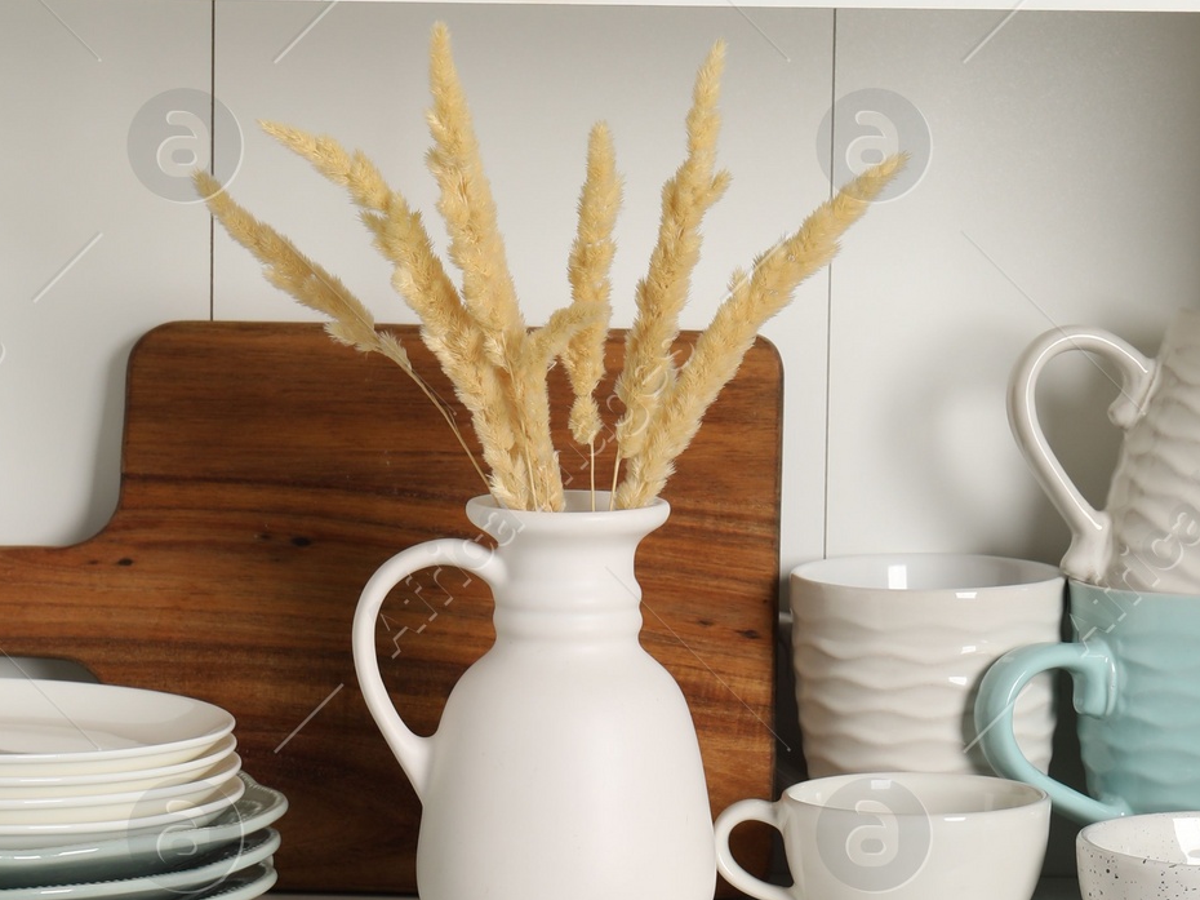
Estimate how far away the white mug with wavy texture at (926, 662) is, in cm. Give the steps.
Edges: (791, 639), (1060, 639)
Actual span ≈ 11.2 cm
Span in pixels = 1060 - 791 = 269 px
Focal length ≈ 3000 px
Distance from the camera = focal length * actual span / span in pixels = 3000 * 11.2 / 269 = 124.9 cm
